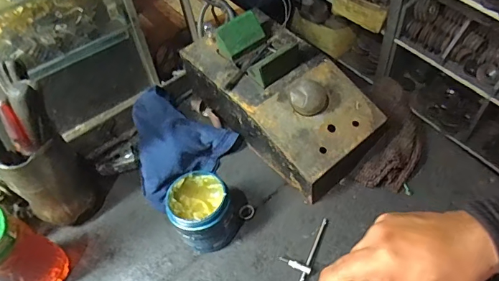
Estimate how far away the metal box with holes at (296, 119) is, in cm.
71.5
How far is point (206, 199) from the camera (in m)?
0.57
